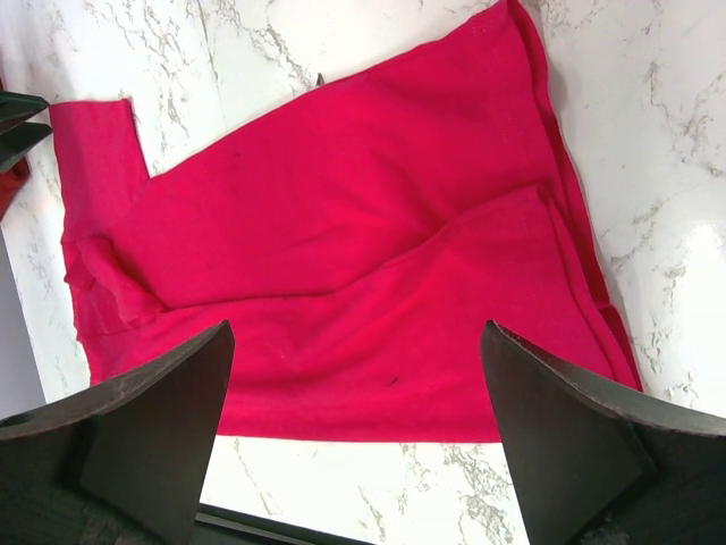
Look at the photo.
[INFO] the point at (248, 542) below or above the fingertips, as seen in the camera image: Below
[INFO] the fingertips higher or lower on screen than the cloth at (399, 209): Lower
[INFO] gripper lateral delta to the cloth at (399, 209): Right 3.0cm
